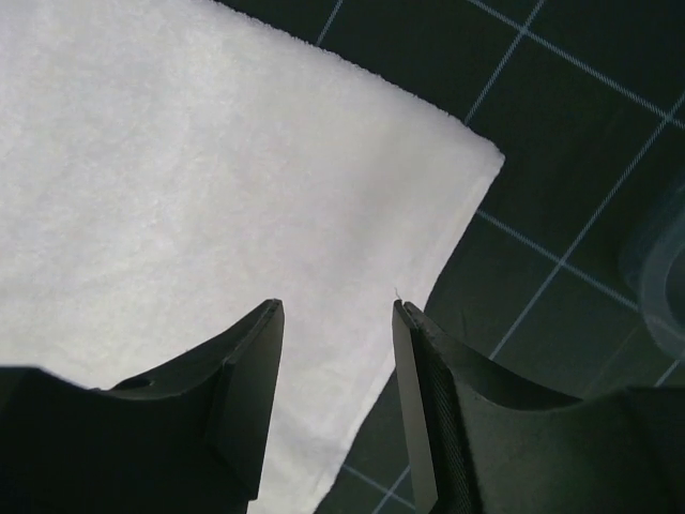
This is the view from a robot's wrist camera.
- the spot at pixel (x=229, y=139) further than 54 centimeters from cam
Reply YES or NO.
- NO
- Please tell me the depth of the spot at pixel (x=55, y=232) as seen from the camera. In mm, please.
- Around 303 millimeters.
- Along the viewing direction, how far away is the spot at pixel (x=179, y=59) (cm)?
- That's 26.9 centimeters.
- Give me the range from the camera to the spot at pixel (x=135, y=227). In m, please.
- Somewhere near 0.295 meters.
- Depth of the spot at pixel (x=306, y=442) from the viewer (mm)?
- Close to 312 millimeters.
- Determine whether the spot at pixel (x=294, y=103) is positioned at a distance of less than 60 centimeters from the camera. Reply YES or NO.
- YES
